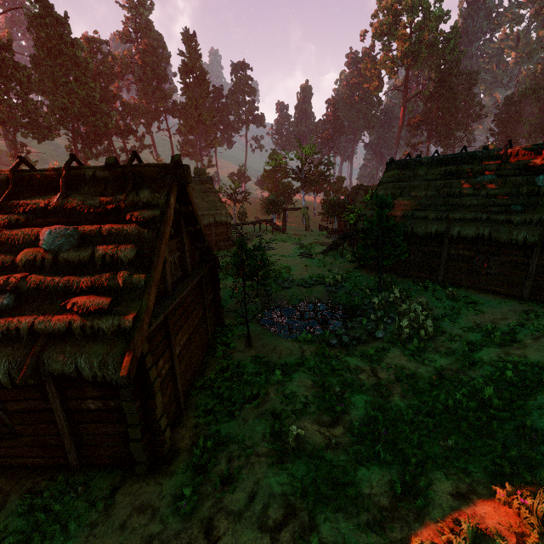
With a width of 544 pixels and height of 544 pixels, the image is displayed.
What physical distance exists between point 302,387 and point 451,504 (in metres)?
4.92

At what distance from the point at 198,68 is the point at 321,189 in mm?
37732

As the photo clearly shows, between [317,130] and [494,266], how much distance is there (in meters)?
66.1

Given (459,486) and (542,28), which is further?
(542,28)

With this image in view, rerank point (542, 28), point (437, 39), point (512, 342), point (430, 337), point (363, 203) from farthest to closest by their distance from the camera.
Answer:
point (542, 28)
point (437, 39)
point (363, 203)
point (430, 337)
point (512, 342)

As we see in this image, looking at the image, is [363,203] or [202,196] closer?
[202,196]

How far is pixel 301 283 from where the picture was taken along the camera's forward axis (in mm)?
20047

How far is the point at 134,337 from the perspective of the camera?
605 cm

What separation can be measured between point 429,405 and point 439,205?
13.3m

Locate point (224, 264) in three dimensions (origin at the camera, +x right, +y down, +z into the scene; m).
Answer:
(-4.20, -0.64, 24.20)

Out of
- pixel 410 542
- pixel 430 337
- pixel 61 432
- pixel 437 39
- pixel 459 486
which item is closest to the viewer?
pixel 410 542

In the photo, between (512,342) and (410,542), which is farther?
(512,342)

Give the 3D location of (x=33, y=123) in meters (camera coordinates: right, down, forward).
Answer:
(-32.65, -20.31, 37.25)

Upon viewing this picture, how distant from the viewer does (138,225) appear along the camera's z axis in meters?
7.56

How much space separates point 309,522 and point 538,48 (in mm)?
111041

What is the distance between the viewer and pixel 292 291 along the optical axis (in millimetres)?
19422

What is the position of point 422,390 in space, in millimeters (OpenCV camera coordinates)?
(5044, 3964, 9094)

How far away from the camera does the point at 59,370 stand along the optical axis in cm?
595

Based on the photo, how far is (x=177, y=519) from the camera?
19.3 ft

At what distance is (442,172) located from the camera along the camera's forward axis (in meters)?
18.1

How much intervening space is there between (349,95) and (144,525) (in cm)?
8748

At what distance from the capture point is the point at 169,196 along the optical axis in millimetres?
8211

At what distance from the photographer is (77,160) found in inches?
348
